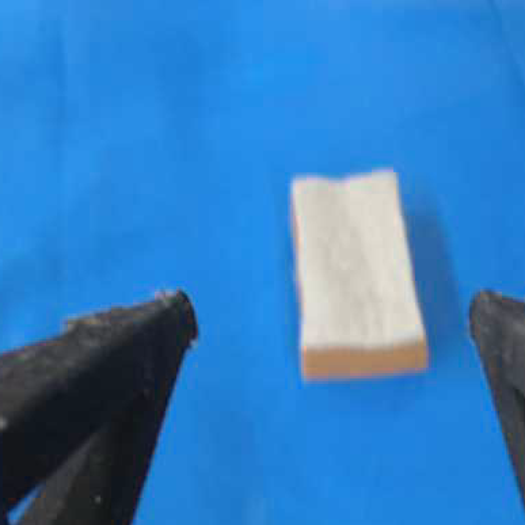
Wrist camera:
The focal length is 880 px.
> With the gripper opened to 7 cm, will the sponge fit between the fingers? Write 1 for yes and 0 for no.
1
> At what distance from the camera does the sponge appear? Reply in plain English.
Relative to the camera, the sponge sits at a depth of 39.1 cm.
